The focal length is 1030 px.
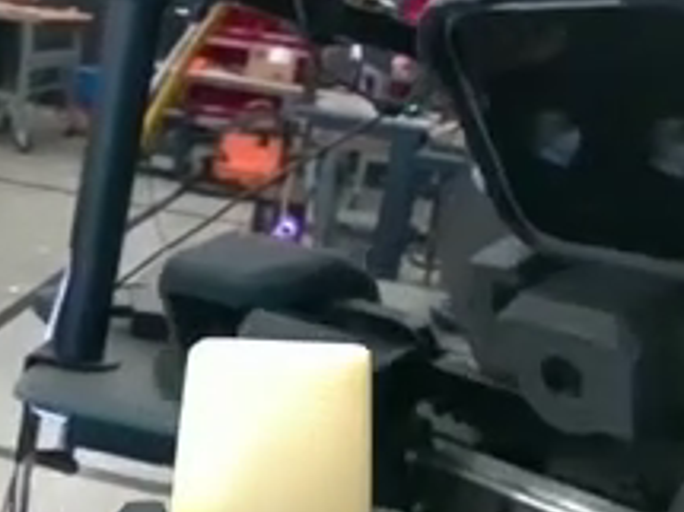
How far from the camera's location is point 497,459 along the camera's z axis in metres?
0.184

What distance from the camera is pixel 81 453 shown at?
3.194ft

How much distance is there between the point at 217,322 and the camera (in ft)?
0.679

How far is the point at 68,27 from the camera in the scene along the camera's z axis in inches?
242.33

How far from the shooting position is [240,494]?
0.093 meters

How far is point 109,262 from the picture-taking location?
36.11 inches

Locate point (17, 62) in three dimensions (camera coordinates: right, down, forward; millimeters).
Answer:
(-1901, -1136, 5956)

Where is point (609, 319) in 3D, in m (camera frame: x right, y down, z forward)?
(0.038, 0.010, 0.160)

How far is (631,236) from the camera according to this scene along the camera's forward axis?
0.511ft

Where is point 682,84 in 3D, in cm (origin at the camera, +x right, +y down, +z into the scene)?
(4.1, -2.0, 13.7)

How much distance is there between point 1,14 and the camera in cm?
569.9

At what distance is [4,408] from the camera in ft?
10.574
